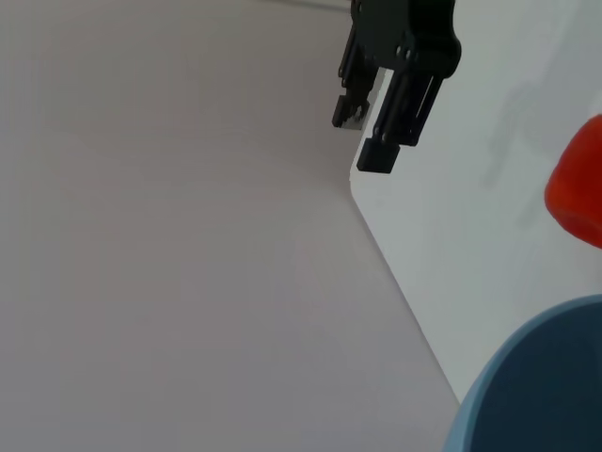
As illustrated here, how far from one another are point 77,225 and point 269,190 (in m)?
0.21

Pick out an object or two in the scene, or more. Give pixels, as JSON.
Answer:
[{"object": "bowl", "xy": [536, 386]}]

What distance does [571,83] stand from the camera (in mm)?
386

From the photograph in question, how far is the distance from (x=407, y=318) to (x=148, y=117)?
39.4 cm

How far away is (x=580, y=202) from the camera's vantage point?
0.31 m

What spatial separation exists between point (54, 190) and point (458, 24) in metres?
0.41

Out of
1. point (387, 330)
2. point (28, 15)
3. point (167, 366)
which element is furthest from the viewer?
point (28, 15)

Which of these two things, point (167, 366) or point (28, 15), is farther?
point (28, 15)

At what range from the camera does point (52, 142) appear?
63.1cm

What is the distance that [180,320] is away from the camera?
1.599 feet

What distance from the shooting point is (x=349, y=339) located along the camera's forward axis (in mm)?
519

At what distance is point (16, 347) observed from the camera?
1.413 feet

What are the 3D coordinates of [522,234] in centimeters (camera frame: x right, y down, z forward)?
(16.9, 0.5, 42.9)

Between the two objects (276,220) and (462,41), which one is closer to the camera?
(462,41)

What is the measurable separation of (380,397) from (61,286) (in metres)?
0.28

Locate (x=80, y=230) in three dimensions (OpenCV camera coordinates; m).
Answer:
(-0.201, 0.002, 0.541)

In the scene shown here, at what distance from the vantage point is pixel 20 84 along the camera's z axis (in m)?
0.68

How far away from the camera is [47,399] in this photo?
1.332 feet
